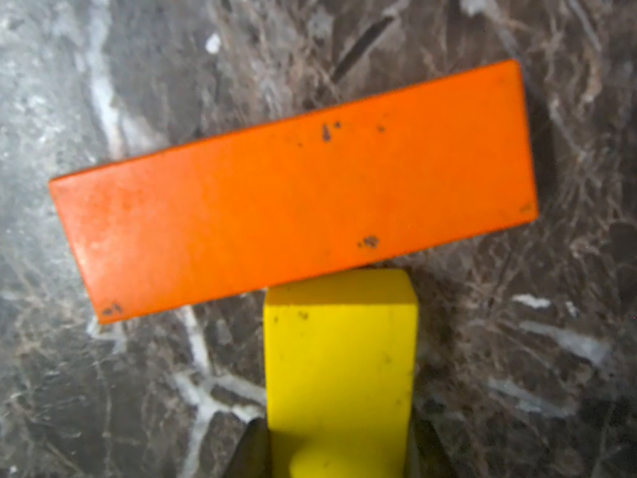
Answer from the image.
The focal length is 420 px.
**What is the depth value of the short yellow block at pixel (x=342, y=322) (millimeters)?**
I'd say 80 millimeters.

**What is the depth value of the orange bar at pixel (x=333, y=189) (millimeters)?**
I'd say 78 millimeters.

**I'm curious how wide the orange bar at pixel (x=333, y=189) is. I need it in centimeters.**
I'd put it at 2.8 centimeters.

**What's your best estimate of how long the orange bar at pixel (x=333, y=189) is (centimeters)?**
It's 8.8 centimeters long.

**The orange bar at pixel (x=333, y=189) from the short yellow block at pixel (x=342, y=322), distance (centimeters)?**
It comes to 2.4 centimeters.

